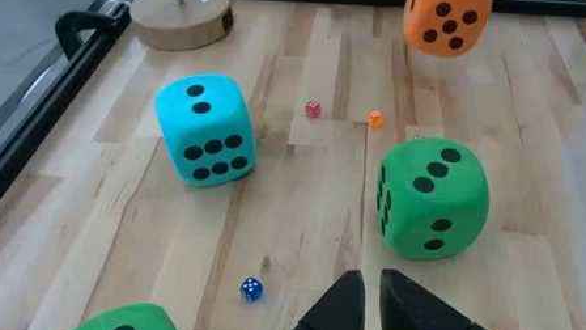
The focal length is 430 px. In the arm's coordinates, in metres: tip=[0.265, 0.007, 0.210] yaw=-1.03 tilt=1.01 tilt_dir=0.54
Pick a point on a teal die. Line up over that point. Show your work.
Teal die: pixel (202, 108)
Where the gripper would land: below the image
Offset right in the image ≈ -0.132 m
Offset up in the image ≈ 0.259 m
Image right, in the arm's axes = (cos(yaw), sin(yaw)) = (cos(-1.03), sin(-1.03)) = (0.515, -0.857)
Image up, in the arm's axes = (-sin(yaw), cos(yaw)) = (0.857, 0.515)
Move = offset right × image right + offset up × image up = -0.132 × (0.515, -0.857) + 0.259 × (0.857, 0.515) = (0.154, 0.247) m
Target = tip + move = (0.265, 0.007) + (0.154, 0.247) = (0.419, 0.254) m
Length of the move = √(0.154² + 0.247²) = 0.291 m
Lined up to begin with (within 0.02 m)? 0.291 ≥ 0.02, so no
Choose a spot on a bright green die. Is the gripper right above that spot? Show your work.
Bright green die: pixel (430, 174)
Where the gripper would land: below the image
Offset right in the image ≈ 0.066 m
Offset up in the image ≈ 0.178 m
Image right, in the arm's axes = (cos(yaw), sin(yaw)) = (cos(-1.03), sin(-1.03)) = (0.515, -0.857)
Image up, in the arm's axes = (-sin(yaw), cos(yaw)) = (0.857, 0.515)
Move = offset right × image right + offset up × image up = 0.066 × (0.515, -0.857) + 0.178 × (0.857, 0.515) = (0.187, 0.035) m
Target = tip + move = (0.265, 0.007) + (0.187, 0.035) = (0.452, 0.042) m
Length of the move = √(0.187² + 0.035²) = 0.190 m
Lined up (within 0.02 m)? 0.190 ≥ 0.02, so no
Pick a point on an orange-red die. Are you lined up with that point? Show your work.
Orange-red die: pixel (449, 3)
Where the gripper would land: below the image
Offset right in the image ≈ 0.113 m
Offset up in the image ≈ 0.406 m
Image right, in the arm's axes = (cos(yaw), sin(yaw)) = (cos(-1.03), sin(-1.03)) = (0.515, -0.857)
Image up, in the arm's axes = (-sin(yaw), cos(yaw)) = (0.857, 0.515)
Move = offset right × image right + offset up × image up = 0.113 × (0.515, -0.857) + 0.406 × (0.857, 0.515) = (0.406, 0.112) m
Target = tip + move = (0.265, 0.007) + (0.406, 0.112) = (0.671, 0.119) m
Length of the move = √(0.406² + 0.112²) = 0.421 m
Lined up (within 0.02 m)? 0.421 ≥ 0.02, so no
